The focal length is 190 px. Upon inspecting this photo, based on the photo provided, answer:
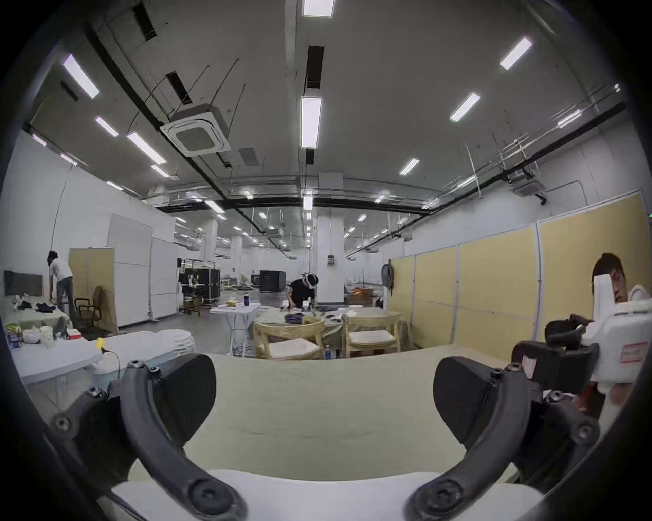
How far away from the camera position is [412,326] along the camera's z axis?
266.1 cm

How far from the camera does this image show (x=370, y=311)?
3019mm

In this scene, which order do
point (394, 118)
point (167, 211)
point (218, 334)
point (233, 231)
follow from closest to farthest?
point (218, 334), point (394, 118), point (167, 211), point (233, 231)

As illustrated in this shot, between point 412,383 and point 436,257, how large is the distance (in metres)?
1.796

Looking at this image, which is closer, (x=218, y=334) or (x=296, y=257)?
(x=218, y=334)

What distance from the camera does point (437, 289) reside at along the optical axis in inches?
84.15

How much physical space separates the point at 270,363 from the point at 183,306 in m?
4.634

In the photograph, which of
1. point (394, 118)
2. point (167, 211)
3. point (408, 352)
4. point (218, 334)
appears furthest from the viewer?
point (167, 211)

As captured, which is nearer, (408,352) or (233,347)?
(408,352)

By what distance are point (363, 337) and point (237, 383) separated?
134.2cm

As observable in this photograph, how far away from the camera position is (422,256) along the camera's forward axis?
2551mm

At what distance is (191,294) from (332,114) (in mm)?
6895

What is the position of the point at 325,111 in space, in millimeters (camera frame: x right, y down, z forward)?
(-14, -4042, 4204)

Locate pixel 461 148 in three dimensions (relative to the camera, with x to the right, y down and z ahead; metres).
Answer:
(4.665, -3.900, 4.830)

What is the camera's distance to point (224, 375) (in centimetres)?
88.5

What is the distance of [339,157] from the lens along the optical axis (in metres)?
6.429

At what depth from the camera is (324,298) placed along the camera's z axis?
23.367 feet

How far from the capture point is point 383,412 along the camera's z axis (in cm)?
63.8

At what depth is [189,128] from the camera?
2091mm

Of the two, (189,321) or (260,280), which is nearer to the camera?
(189,321)

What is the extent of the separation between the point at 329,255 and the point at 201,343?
17.776 feet

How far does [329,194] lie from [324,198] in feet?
2.666

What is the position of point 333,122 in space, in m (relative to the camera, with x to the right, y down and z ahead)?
(0.209, -3.987, 4.625)
